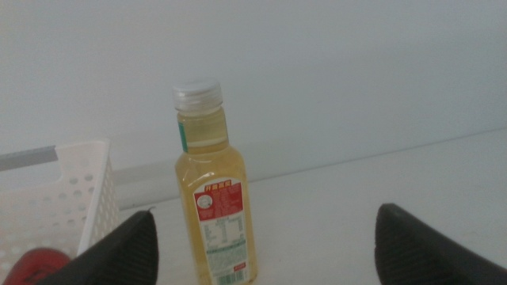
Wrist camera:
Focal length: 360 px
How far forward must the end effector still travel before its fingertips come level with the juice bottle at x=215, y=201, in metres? 0.165 m
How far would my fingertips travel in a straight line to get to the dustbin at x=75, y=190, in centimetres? 33.0 cm
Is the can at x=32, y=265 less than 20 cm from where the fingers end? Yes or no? No
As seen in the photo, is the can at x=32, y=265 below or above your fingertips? Below
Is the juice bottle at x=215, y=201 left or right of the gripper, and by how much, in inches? Left 1.4 in
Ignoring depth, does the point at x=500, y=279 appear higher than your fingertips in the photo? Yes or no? No
